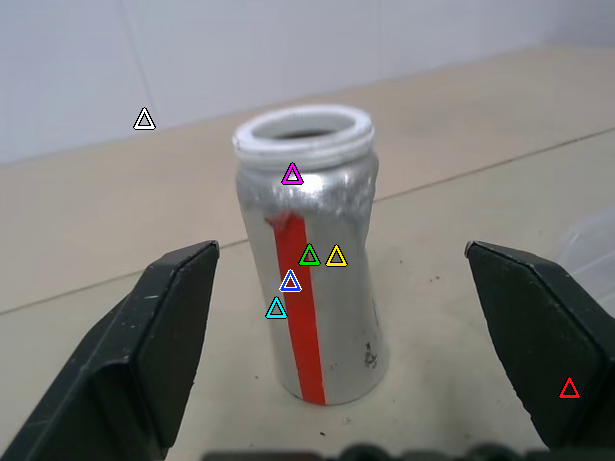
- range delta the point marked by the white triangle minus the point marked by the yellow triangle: 0.427 m.
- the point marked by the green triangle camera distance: 0.116 m.
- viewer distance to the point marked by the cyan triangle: 0.133 m.
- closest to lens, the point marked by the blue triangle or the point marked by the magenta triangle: The point marked by the magenta triangle.
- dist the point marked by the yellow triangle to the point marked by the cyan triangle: 0.032 m.
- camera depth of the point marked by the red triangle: 0.064 m.
